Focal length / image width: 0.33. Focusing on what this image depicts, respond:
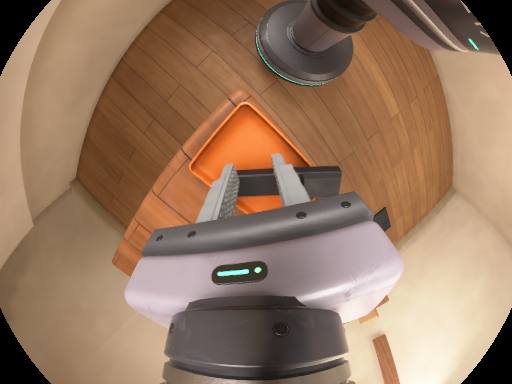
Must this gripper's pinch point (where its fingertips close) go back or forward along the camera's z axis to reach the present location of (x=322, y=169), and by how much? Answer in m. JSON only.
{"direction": "forward", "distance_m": 0.025}

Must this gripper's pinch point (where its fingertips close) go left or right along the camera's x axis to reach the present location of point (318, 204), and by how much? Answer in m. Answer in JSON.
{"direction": "right", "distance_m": 0.029}

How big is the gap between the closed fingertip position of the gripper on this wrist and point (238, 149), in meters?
0.058

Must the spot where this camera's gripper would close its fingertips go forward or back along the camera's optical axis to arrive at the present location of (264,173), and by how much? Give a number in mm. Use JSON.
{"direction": "forward", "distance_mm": 32}

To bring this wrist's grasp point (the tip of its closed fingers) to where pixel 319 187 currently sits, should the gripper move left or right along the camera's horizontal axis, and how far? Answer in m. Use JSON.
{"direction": "right", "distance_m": 0.082}

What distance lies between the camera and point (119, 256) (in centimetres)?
36.3

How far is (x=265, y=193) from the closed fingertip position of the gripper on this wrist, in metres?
0.057

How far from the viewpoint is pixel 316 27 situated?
290 mm

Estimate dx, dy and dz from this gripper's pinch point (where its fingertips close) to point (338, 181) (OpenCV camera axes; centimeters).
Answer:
(10.5, 1.2, 1.1)

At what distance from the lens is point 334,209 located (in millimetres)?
66

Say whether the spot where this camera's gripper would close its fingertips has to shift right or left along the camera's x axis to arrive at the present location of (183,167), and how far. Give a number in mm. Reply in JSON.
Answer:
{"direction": "left", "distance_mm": 109}

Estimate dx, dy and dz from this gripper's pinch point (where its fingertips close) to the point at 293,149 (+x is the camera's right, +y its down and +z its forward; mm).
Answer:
(53, -33, 41)

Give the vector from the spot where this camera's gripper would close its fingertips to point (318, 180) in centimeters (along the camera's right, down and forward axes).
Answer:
(7.8, 1.2, 1.4)

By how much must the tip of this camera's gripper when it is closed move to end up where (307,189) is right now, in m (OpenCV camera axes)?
(0.066, 0.022, 0.023)

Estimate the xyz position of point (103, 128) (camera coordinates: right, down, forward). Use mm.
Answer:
(-1098, -457, 805)

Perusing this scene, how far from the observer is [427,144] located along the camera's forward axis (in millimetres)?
892

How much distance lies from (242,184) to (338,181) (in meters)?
0.126

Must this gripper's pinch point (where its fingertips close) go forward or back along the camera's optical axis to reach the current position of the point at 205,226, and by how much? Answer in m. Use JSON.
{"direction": "back", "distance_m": 0.107}

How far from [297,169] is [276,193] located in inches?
1.71
